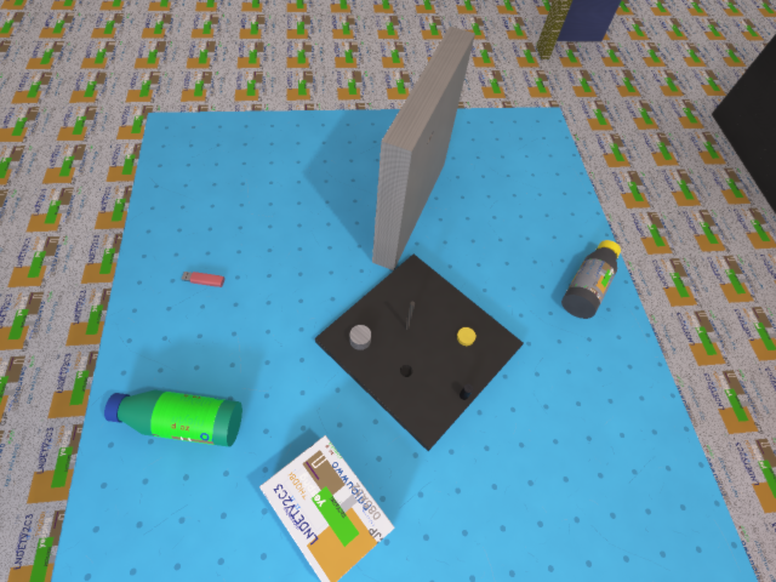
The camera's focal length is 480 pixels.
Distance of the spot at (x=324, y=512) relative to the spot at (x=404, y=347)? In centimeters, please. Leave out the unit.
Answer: 20.8
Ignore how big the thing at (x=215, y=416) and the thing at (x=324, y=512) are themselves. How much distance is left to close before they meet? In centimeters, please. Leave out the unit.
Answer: 5.9
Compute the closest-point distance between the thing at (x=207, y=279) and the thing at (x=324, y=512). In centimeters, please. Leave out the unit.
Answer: 24.7
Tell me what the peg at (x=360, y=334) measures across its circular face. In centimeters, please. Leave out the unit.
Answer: 2.6
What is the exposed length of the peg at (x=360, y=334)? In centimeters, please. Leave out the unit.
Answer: 1.7
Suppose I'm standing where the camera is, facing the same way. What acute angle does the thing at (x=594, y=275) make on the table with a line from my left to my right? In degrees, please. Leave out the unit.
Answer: 56
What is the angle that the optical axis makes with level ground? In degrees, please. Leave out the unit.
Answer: 60
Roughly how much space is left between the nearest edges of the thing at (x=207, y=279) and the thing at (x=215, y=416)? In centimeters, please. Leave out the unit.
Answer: 15.1
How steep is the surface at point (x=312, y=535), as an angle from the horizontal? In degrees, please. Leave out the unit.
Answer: 0
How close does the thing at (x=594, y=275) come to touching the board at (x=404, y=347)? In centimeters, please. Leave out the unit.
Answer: 8.5
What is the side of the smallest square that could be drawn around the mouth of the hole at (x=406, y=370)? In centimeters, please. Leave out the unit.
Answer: 1.6
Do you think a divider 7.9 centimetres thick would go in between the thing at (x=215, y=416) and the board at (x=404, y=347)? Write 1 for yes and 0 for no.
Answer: 1
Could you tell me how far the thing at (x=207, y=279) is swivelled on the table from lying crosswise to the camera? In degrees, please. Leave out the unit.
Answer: 7
